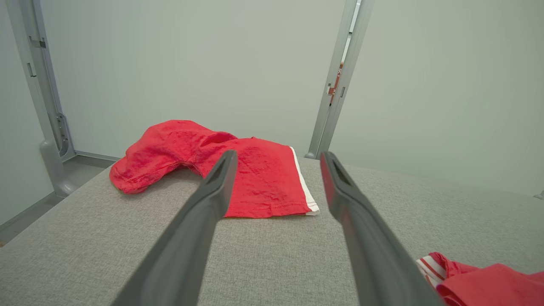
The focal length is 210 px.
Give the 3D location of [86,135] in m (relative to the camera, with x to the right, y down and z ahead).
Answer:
(-0.759, -0.048, 0.829)

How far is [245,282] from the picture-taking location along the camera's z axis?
0.211 metres

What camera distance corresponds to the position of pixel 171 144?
12.71 inches

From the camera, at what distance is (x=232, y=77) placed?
27.69 inches

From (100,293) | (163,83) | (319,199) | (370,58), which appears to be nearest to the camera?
(100,293)

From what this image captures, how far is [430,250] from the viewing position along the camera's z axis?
276 millimetres

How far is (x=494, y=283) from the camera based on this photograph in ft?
0.677

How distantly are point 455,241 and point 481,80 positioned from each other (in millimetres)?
654

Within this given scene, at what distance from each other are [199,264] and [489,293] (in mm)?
305

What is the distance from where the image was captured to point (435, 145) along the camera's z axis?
0.759 m

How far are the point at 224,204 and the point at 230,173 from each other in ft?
0.048

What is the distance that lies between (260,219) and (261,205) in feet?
0.070

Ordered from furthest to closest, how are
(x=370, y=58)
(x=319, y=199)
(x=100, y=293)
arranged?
(x=370, y=58) > (x=319, y=199) > (x=100, y=293)

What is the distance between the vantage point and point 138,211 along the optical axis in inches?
10.71

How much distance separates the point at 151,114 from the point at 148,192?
1.877 ft

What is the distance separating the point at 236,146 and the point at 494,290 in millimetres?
351

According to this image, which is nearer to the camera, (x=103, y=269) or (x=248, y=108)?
(x=103, y=269)

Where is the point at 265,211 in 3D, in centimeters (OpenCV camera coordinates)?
(-0.8, 8.9, 29.1)

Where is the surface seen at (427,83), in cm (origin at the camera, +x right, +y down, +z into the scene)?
(51.1, -20.9, 67.0)

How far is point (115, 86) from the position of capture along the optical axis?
0.735 meters

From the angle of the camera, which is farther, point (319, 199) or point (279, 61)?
point (279, 61)

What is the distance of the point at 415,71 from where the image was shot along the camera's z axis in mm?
657

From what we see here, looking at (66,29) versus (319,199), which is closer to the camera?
(319,199)
